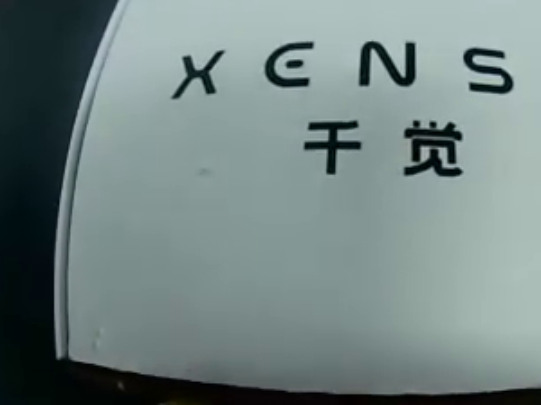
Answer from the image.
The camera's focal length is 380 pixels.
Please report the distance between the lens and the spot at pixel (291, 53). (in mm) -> 113 millimeters
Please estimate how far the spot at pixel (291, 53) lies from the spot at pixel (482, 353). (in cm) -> 10.3 centimeters
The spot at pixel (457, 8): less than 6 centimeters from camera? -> no
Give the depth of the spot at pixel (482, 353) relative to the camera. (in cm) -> 7.9 centimeters
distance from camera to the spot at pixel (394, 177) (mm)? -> 95 millimeters
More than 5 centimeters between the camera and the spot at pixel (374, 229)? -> yes
